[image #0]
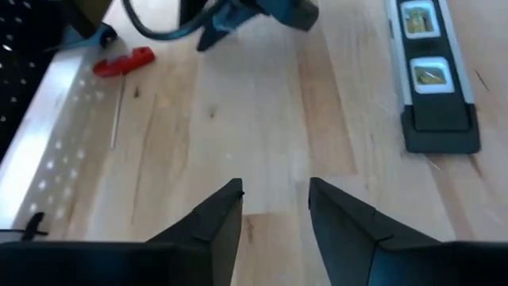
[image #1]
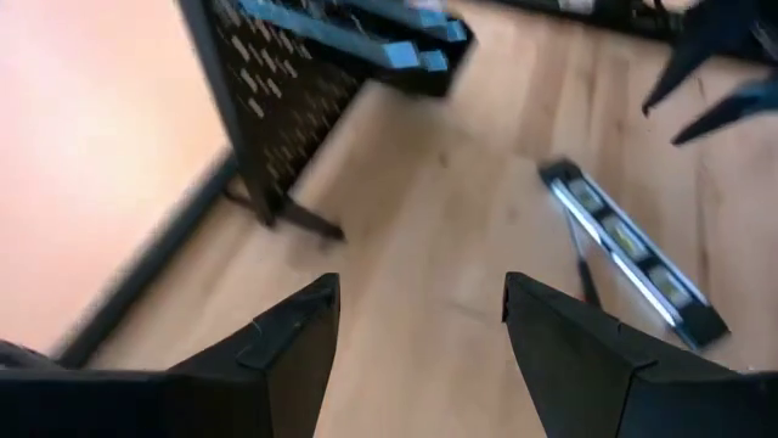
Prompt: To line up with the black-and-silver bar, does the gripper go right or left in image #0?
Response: right

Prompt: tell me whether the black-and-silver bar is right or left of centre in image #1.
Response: right

